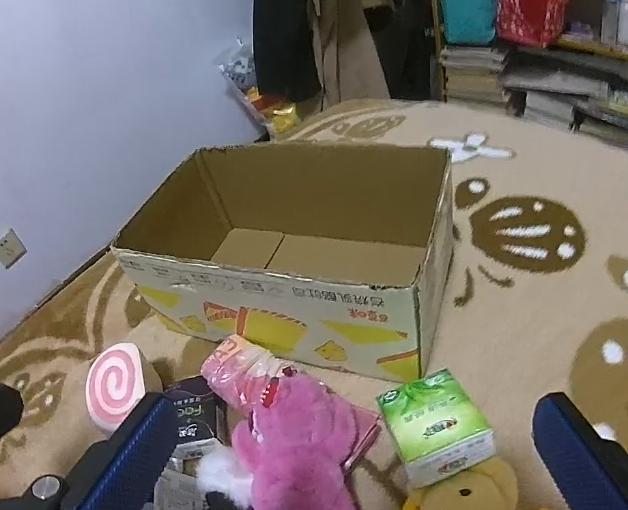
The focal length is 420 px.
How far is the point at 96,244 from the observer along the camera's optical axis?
1202 mm

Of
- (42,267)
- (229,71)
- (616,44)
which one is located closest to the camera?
(616,44)

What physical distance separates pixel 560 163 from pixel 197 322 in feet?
1.468

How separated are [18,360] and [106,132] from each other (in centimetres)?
88.3

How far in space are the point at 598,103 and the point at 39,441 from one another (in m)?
1.343

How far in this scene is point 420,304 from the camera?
22.4cm

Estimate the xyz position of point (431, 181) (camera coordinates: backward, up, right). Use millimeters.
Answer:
(-324, 60, 93)

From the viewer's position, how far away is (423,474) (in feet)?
0.665

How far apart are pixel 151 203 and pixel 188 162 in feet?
0.194

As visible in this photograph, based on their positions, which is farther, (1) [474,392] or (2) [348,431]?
(1) [474,392]

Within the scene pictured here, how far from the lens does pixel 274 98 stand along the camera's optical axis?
1.265 meters

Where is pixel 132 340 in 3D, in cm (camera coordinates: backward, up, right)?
(-38.8, -8.3, -18.4)

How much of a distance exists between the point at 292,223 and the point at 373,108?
0.370 metres

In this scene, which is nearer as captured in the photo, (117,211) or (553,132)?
(553,132)

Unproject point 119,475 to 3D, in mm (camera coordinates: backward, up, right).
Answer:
(-74, -46, -43)

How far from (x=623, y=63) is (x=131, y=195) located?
1498 mm

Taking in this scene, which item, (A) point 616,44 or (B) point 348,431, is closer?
(B) point 348,431

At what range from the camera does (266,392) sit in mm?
234

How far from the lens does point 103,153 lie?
3.666 feet

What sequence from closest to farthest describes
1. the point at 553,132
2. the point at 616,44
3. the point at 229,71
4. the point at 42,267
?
the point at 553,132, the point at 616,44, the point at 42,267, the point at 229,71

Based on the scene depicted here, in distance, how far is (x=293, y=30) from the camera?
108.9cm

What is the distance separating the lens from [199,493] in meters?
0.233

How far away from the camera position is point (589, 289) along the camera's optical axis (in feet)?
1.000
